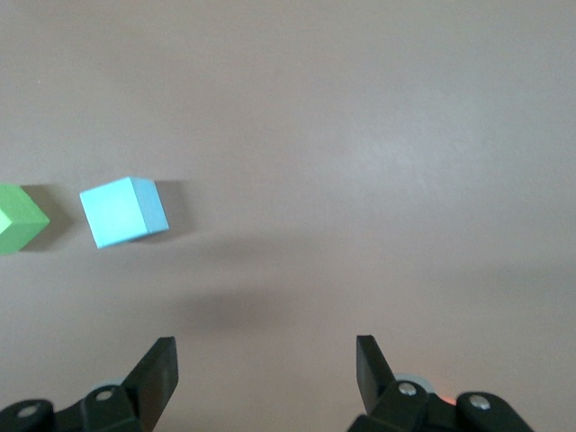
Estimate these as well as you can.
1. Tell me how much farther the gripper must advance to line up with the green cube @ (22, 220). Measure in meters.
0.229
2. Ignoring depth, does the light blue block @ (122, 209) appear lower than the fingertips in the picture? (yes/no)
no
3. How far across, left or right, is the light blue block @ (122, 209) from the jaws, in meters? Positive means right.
-0.160
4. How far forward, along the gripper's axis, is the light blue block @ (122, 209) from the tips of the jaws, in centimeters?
20.2
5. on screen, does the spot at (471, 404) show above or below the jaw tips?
below
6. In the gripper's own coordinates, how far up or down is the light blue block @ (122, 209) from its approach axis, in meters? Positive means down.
-0.045
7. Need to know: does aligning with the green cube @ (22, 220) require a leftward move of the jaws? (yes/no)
yes
